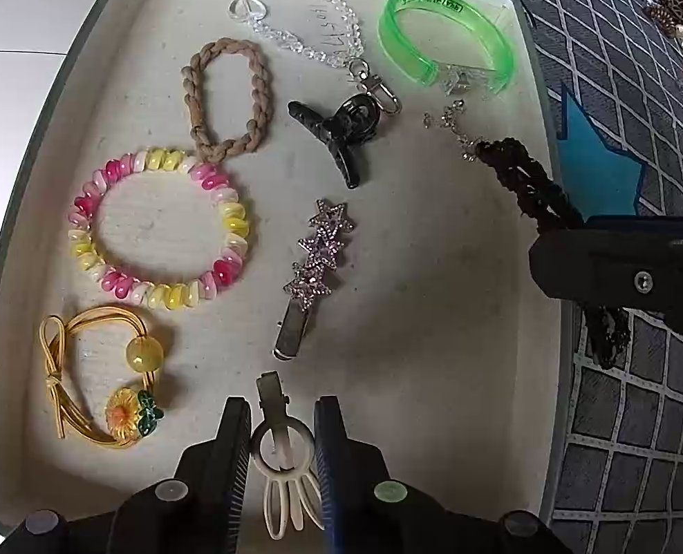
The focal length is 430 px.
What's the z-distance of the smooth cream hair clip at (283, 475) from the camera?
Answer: 4.6 in
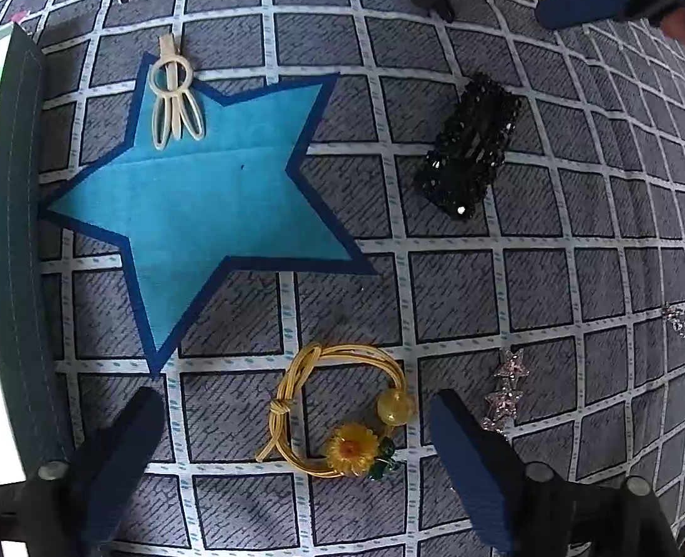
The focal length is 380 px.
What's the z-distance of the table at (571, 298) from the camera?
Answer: 6.0 in
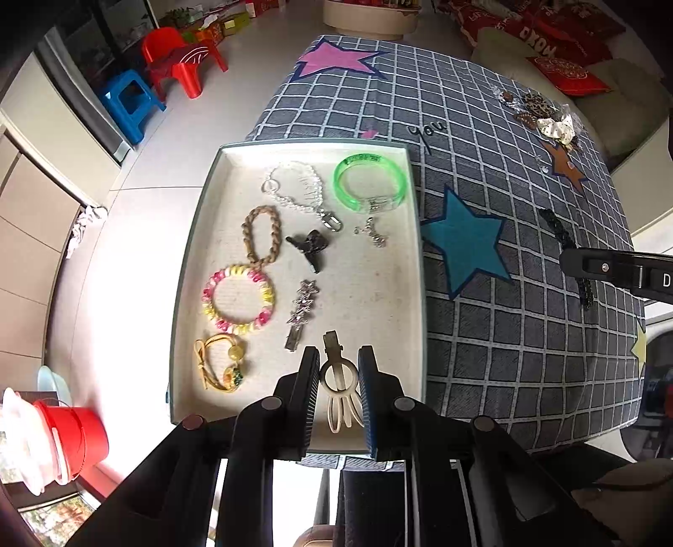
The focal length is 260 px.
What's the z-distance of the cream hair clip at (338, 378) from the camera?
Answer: 4.9 in
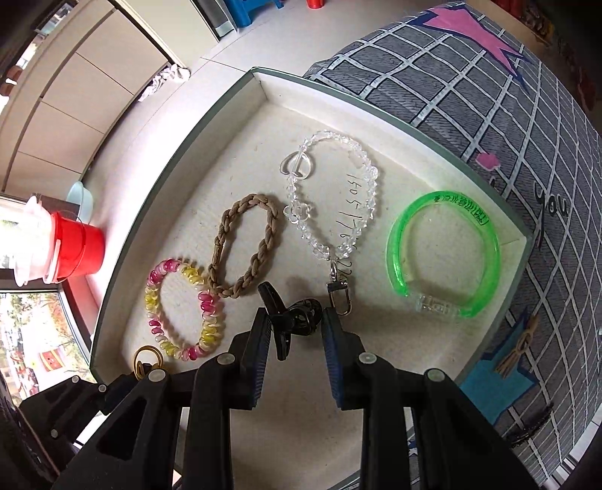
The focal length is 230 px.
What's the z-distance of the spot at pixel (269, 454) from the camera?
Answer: 5.1 in
